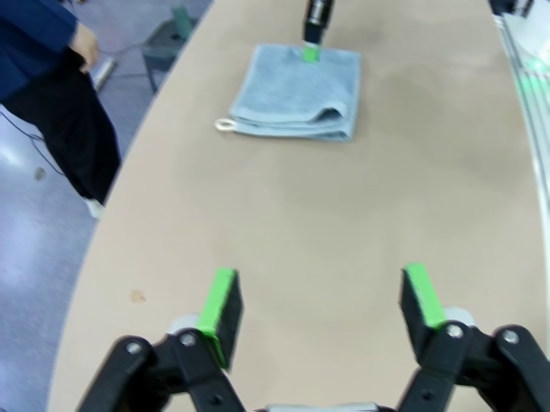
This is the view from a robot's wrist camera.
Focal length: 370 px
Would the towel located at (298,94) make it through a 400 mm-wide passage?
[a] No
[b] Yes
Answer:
b
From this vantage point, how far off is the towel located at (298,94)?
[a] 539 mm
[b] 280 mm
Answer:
a
